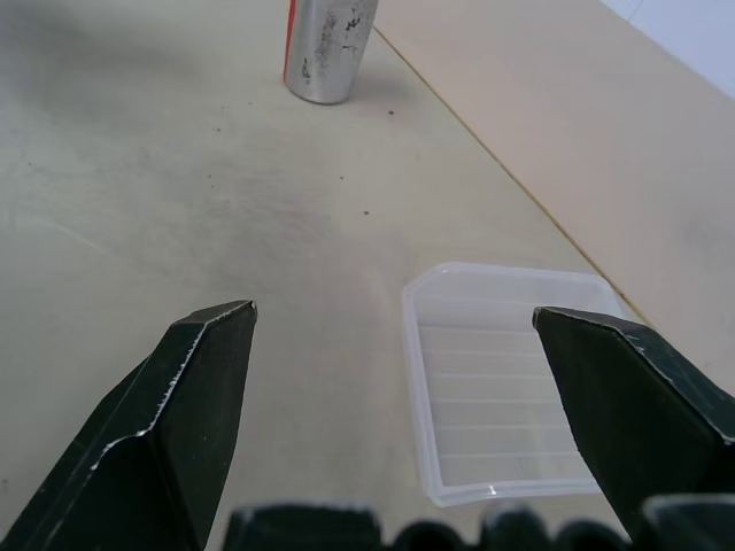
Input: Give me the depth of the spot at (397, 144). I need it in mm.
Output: 328 millimetres
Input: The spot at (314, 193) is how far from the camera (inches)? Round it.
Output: 11 inches
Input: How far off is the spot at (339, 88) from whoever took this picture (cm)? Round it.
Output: 32 centimetres
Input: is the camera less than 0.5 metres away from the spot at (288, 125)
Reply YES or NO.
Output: YES
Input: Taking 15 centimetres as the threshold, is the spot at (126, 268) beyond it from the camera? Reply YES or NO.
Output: YES
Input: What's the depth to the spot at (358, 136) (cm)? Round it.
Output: 32 centimetres
